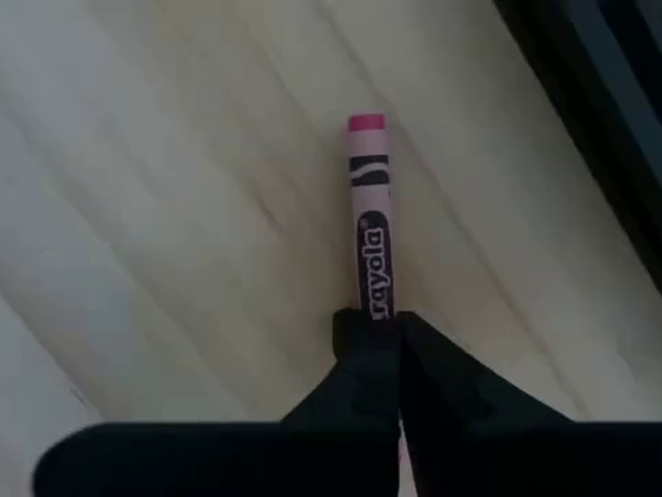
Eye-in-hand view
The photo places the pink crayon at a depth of 93 millimetres.
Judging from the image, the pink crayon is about 43 millimetres long.
